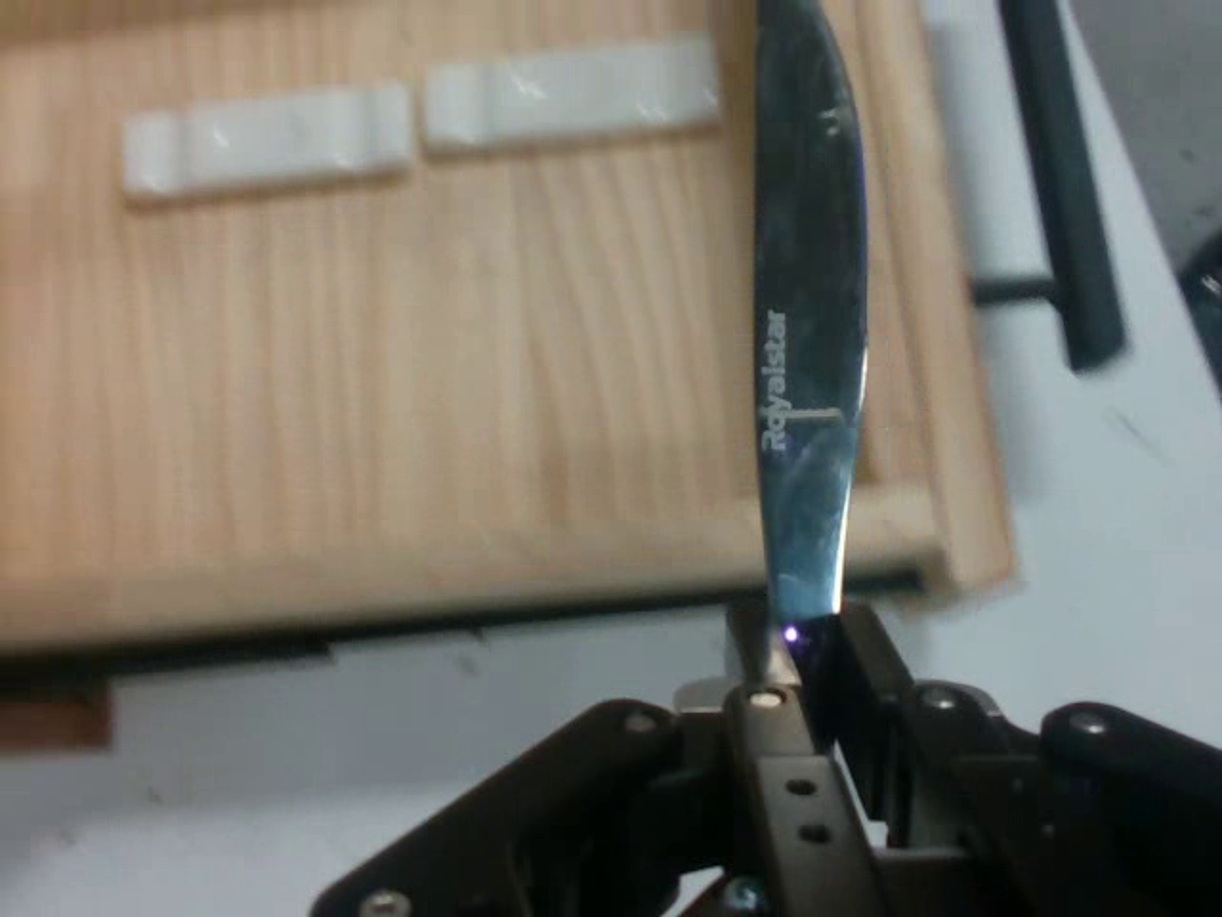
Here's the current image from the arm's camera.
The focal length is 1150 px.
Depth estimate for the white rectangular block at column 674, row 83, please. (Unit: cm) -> 43.2 centimeters
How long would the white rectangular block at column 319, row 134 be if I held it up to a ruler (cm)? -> 11.3 centimeters
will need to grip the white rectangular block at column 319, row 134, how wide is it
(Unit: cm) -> 3.4 centimeters
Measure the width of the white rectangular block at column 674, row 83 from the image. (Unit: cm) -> 3.5 centimeters
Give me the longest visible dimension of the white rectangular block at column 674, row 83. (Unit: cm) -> 11.0 centimeters
